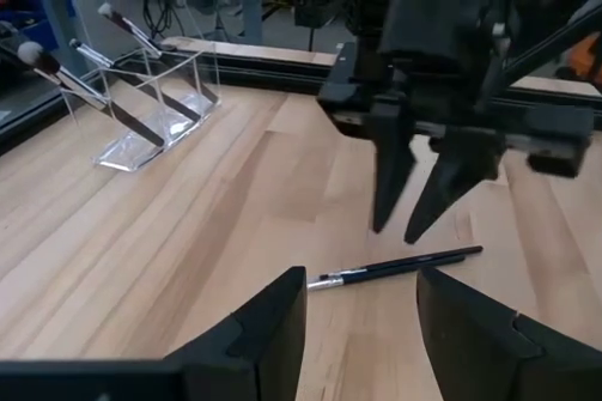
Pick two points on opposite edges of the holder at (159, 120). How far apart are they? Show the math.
True span ≈ 18.3 cm
Opposite edges: (83, 136), (215, 71)
Apparent span = √((215 − 83)² + (136 − 71)²) = 147 px
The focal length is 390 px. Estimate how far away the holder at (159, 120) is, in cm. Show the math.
Depth = focal length × true span ÷ apparent span = 390 × 18.3 ÷ 147 = 48.6 cm
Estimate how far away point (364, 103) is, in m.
0.279
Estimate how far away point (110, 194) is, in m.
0.363
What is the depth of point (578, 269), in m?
0.320
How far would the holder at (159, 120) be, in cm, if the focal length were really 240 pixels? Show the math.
Depth = focal length × true span ÷ apparent span = 240 × 18.3 ÷ 147 = 29.9 cm
